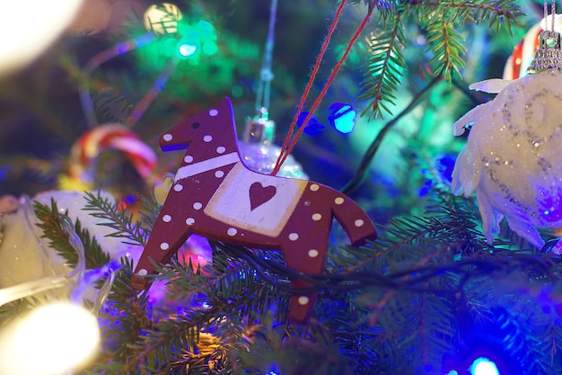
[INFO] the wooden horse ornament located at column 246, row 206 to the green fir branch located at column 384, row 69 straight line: 0.08 metres
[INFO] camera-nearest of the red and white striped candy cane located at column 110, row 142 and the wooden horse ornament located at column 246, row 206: the wooden horse ornament
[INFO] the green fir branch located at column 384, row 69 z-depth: 0.33 metres
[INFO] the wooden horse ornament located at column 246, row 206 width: 0.08 metres
